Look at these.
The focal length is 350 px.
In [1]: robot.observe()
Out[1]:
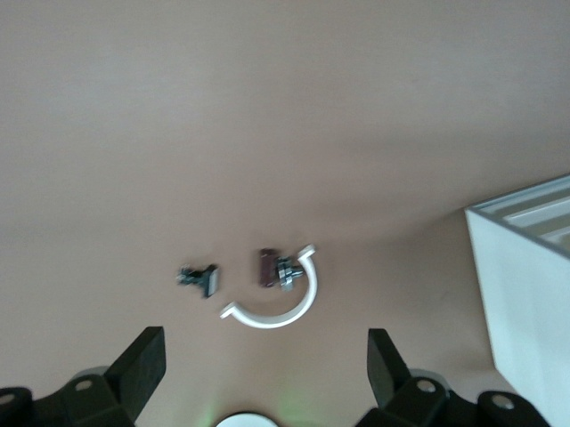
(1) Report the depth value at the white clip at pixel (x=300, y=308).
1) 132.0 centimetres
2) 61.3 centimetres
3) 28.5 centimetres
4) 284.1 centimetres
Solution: 2) 61.3 centimetres
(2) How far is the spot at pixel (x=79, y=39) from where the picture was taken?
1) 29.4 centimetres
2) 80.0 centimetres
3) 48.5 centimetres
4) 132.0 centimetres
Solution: 3) 48.5 centimetres
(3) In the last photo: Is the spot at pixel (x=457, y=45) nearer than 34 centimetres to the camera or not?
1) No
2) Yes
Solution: 1) No
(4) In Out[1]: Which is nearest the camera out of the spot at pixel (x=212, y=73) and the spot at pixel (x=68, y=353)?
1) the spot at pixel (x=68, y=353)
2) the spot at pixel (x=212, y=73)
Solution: 2) the spot at pixel (x=212, y=73)
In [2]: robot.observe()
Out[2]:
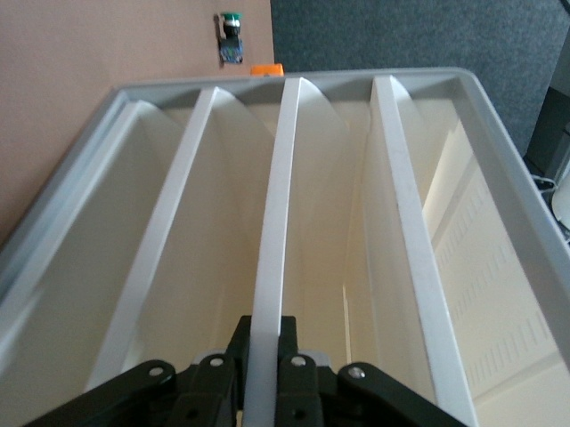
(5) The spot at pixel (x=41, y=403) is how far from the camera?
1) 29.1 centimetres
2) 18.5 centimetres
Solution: 2) 18.5 centimetres
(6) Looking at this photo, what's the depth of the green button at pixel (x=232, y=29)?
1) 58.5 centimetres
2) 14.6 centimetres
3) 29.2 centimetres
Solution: 1) 58.5 centimetres
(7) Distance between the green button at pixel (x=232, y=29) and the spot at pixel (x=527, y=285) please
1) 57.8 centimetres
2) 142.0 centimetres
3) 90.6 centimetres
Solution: 1) 57.8 centimetres
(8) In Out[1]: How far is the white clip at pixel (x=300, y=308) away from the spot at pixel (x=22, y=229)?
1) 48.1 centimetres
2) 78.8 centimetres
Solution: 1) 48.1 centimetres
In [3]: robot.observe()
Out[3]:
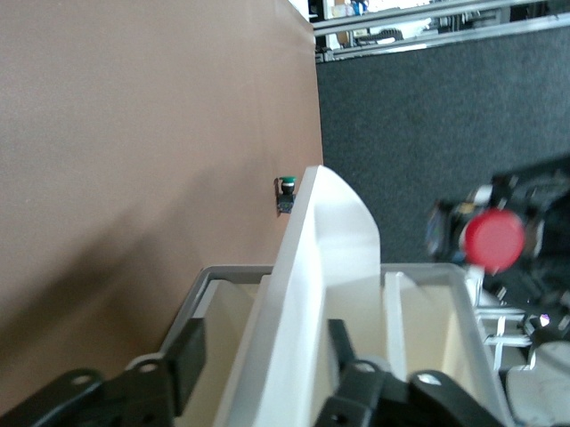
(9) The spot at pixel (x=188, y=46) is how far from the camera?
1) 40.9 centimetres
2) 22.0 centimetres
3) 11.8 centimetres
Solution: 1) 40.9 centimetres
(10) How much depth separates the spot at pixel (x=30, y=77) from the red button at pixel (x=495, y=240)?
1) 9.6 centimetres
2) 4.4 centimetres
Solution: 1) 9.6 centimetres
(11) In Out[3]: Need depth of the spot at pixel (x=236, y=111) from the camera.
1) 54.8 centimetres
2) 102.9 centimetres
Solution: 1) 54.8 centimetres
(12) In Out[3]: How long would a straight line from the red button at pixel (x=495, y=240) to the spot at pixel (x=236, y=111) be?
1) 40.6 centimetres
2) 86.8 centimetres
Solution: 1) 40.6 centimetres
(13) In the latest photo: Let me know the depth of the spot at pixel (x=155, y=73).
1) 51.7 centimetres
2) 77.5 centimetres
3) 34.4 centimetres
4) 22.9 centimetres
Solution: 3) 34.4 centimetres
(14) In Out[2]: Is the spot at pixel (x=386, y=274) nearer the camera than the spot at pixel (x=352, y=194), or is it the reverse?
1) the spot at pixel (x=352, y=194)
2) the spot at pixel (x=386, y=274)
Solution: 2) the spot at pixel (x=386, y=274)
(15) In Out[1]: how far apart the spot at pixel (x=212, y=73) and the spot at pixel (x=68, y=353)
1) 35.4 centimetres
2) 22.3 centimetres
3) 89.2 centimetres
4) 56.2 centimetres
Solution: 4) 56.2 centimetres
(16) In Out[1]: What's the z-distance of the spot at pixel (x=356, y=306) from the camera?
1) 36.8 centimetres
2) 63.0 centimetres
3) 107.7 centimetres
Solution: 2) 63.0 centimetres
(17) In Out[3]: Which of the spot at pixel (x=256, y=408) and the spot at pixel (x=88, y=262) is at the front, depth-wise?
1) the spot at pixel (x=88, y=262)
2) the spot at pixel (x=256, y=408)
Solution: 2) the spot at pixel (x=256, y=408)
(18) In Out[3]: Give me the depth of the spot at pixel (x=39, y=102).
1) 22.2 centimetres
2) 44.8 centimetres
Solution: 1) 22.2 centimetres
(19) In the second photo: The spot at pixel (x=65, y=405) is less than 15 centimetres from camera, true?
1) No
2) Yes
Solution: 2) Yes
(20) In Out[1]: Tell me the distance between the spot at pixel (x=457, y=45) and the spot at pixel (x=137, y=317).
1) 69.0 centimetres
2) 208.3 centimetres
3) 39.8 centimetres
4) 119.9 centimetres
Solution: 1) 69.0 centimetres
